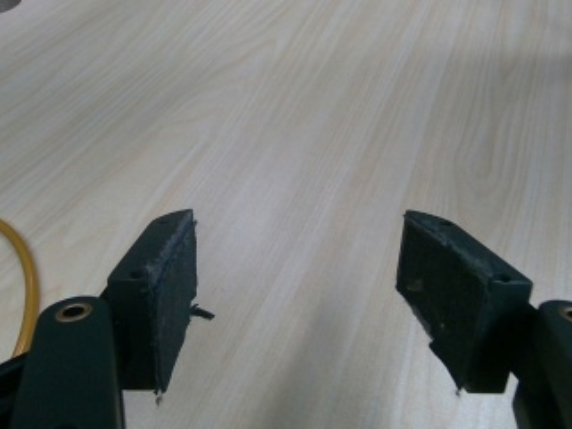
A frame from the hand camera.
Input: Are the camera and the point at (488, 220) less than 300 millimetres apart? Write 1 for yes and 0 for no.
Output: 1
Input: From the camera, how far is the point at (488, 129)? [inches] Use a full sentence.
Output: Seen from the camera, the point at (488, 129) lies at a depth of 9.6 inches.
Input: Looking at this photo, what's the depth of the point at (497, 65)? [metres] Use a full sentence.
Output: The point at (497, 65) is at a depth of 0.288 metres.
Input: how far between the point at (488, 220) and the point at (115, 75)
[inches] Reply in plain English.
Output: Straight-line distance, the point at (488, 220) to the point at (115, 75): 10.4 inches.
